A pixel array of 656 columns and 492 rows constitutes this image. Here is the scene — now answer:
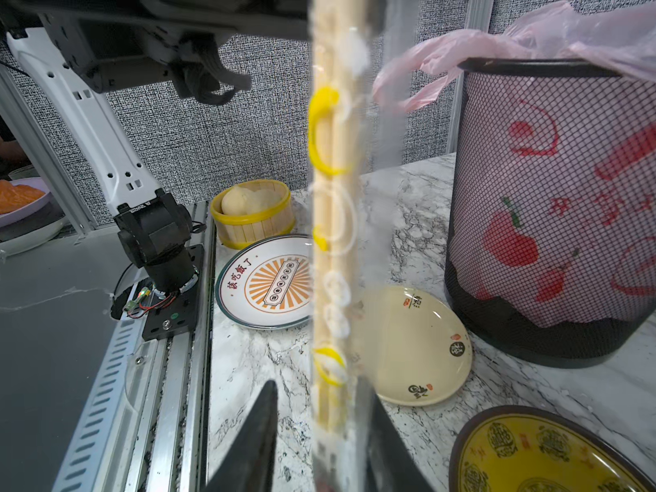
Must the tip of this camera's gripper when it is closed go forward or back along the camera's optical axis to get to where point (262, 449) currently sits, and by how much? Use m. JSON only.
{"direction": "back", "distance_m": 0.026}

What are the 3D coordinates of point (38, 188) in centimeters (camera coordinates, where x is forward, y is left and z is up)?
(59.0, 65.8, 12.1)

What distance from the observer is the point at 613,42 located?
269 millimetres

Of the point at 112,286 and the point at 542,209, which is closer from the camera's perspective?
the point at 542,209

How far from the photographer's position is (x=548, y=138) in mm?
205

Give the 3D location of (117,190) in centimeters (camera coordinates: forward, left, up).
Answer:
(33.5, 26.8, 6.6)

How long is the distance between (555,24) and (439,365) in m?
0.35

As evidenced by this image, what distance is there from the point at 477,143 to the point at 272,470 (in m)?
0.28

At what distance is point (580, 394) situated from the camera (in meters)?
0.29

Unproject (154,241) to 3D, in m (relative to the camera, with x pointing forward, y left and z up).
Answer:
(0.363, 0.237, 0.006)

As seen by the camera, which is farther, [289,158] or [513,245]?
[289,158]

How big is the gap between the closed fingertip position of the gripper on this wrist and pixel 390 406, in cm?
22.9

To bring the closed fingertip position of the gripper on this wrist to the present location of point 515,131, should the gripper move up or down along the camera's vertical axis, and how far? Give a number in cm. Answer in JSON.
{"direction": "up", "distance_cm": 13.2}

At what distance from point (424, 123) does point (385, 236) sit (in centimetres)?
47.6

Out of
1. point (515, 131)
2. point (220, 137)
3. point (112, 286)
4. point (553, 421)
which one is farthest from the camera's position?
point (220, 137)

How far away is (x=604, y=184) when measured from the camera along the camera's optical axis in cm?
19.9

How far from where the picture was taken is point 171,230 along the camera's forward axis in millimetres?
374

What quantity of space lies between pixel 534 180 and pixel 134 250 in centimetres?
45.0

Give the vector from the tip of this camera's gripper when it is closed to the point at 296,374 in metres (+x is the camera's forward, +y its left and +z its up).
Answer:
(0.226, 0.034, -0.091)

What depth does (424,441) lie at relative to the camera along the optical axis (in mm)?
263

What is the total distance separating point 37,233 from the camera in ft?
1.91

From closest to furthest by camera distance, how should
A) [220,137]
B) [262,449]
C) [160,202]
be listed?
[262,449], [160,202], [220,137]

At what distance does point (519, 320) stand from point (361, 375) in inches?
6.92

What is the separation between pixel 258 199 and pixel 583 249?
18.49 inches

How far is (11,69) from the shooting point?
1.582ft

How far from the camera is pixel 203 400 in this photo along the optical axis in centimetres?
31.9

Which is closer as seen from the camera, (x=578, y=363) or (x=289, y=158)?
(x=578, y=363)
